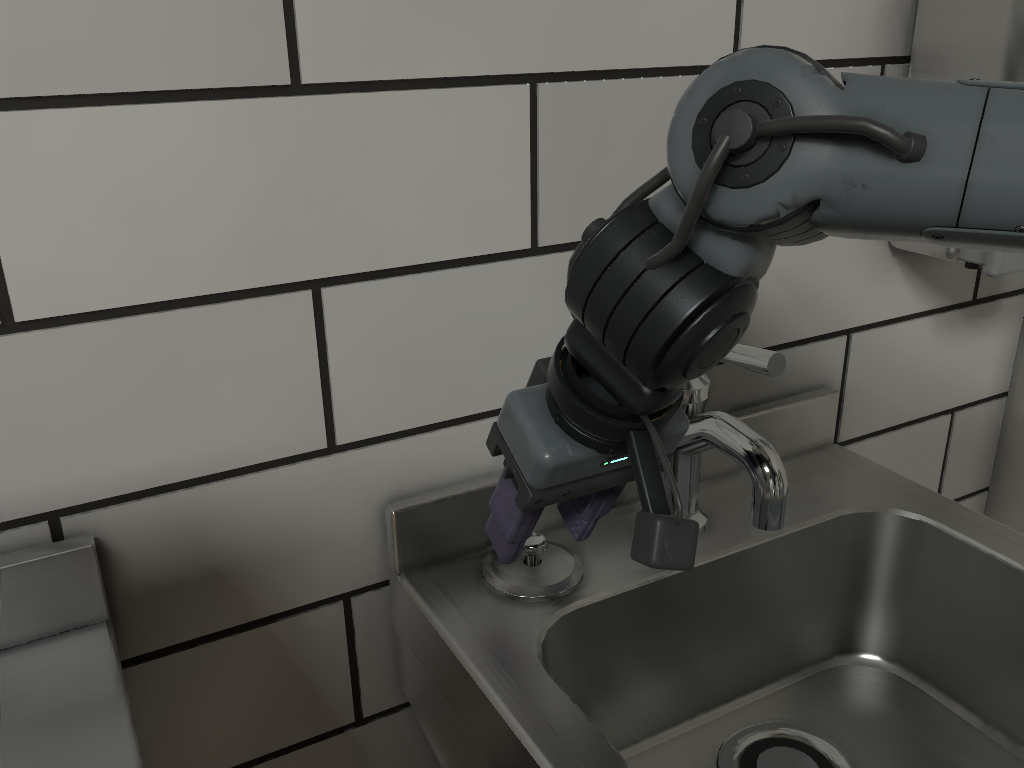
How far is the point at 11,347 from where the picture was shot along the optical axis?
45.8 centimetres

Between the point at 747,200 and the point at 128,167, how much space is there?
305 mm

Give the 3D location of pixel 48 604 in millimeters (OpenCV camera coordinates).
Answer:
(-251, 119, 493)

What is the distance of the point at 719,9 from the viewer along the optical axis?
1.959ft

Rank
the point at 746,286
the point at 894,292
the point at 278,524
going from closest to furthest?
the point at 746,286 → the point at 278,524 → the point at 894,292

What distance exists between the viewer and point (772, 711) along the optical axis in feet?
2.13

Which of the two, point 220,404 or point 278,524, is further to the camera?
point 278,524

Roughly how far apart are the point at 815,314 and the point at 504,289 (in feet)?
0.95

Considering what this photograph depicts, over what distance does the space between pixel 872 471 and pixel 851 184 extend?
44.2 centimetres

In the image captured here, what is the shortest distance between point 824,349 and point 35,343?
0.58 metres

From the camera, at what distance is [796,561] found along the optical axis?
0.66 metres

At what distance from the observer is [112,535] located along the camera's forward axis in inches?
20.24

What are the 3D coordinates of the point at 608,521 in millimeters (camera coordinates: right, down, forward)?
(70, 99, 659)

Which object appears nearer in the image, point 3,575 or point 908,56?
point 3,575

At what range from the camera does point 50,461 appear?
48.5 cm

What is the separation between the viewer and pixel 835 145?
33.8 centimetres

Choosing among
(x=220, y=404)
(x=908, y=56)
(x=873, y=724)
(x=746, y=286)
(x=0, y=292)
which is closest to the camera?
(x=746, y=286)

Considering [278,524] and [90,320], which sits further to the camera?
[278,524]

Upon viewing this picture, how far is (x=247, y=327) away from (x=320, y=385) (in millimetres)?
58

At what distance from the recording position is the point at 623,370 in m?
0.44

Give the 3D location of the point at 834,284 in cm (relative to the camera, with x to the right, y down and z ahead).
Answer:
(26.0, -8.0, 73.4)

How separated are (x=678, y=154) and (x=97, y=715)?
1.237ft

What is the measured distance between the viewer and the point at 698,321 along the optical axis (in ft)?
1.25
